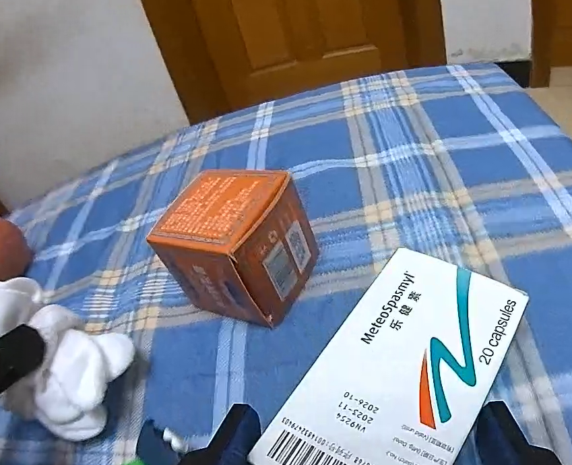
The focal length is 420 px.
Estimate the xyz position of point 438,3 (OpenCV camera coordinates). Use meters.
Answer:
(0.481, -0.834, 1.244)

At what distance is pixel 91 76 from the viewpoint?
140.8 cm

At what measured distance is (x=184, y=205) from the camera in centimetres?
16.8

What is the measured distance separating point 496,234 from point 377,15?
1603mm

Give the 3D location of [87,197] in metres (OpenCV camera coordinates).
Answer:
(-0.172, -0.035, 0.331)

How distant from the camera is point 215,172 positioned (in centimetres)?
17.8

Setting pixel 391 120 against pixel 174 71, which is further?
pixel 174 71

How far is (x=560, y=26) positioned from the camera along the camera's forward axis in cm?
139.3

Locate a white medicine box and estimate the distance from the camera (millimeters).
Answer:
(402, 376), 105 millimeters

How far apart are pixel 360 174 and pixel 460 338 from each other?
126mm

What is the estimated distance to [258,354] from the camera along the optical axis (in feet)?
0.506

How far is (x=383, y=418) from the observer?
97 mm

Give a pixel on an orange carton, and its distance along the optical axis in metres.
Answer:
(234, 248), 0.136 metres

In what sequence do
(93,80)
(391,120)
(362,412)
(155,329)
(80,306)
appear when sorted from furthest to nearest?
(93,80) > (391,120) > (80,306) > (155,329) > (362,412)

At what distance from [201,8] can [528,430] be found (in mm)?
1741

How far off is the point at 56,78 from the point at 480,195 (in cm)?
169.9

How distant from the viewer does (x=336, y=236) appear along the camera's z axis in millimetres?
188

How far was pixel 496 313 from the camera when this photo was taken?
112 millimetres

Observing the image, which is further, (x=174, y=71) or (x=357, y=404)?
(x=174, y=71)
